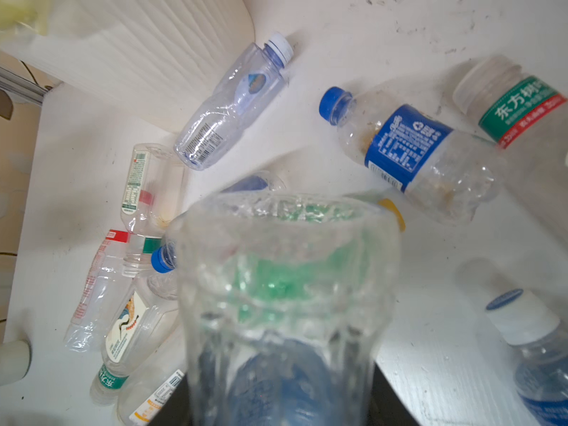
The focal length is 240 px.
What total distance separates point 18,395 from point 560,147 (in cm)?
76.9

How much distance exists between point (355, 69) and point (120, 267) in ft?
1.22

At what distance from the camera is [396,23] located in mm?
260

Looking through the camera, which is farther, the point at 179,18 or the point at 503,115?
the point at 179,18

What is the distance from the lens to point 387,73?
0.25 m

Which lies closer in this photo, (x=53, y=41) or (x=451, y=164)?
(x=451, y=164)

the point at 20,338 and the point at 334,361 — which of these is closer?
the point at 334,361

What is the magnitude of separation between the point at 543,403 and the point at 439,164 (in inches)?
5.64

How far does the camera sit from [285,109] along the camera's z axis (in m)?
0.30

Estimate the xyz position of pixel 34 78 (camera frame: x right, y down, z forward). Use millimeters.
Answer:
(-577, -289, 533)

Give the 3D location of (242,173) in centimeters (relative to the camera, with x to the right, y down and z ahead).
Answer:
(-5.4, -4.9, 30.8)

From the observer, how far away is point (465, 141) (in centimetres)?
16.8

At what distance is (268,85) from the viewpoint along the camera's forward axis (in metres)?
0.28

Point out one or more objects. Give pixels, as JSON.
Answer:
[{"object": "clear blue-labelled bottle", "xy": [283, 279]}]

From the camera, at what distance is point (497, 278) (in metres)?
0.19

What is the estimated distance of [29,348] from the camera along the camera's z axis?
43.1cm

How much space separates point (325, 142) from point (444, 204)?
0.14m

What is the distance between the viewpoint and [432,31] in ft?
0.80
